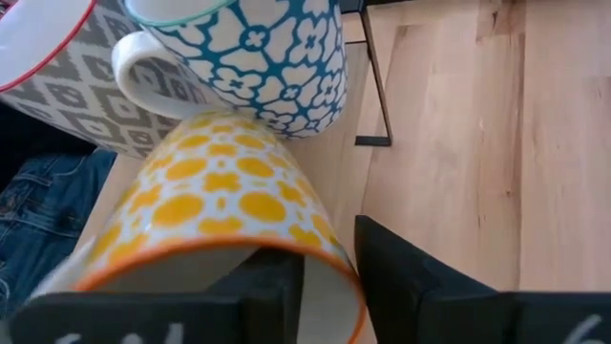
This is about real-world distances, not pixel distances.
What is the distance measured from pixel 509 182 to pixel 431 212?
0.242 ft

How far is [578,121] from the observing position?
28.1 centimetres

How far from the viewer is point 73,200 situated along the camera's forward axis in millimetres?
550

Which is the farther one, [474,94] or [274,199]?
[474,94]

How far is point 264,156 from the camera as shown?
11.7 centimetres

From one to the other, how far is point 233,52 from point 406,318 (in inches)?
4.35

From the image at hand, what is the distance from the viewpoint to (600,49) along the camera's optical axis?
301 mm

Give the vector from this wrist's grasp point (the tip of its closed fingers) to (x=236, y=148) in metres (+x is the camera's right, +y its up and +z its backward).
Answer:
(-0.036, 0.028, -0.007)

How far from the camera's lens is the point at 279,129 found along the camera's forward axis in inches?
6.65

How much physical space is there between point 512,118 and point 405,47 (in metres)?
0.154

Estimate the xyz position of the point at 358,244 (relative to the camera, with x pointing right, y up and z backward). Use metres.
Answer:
(0.017, -0.022, -0.098)

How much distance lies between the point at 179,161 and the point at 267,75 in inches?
2.15

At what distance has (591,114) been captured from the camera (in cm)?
28.0

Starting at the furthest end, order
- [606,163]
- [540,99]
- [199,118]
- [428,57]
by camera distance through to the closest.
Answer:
[428,57] > [540,99] > [606,163] > [199,118]

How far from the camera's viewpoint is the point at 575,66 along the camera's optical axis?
0.993 ft

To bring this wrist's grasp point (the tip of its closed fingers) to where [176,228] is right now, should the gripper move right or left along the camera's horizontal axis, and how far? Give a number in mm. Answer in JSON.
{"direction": "left", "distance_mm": 44}

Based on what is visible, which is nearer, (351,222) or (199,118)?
(199,118)

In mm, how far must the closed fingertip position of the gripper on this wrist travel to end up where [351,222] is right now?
215

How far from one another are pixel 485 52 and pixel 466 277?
0.364 meters

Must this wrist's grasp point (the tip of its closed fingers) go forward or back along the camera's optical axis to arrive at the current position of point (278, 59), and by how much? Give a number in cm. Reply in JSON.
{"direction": "forward", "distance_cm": 2.2}

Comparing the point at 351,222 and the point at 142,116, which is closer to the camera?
the point at 142,116

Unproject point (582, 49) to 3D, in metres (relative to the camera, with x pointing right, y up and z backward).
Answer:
(0.280, 0.125, -0.307)

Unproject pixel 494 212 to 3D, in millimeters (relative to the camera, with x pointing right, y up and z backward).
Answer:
(171, -35, -276)

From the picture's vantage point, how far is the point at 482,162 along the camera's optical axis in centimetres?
29.7

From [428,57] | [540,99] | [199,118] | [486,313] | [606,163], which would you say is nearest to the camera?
[486,313]

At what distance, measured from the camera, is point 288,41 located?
12.6 cm
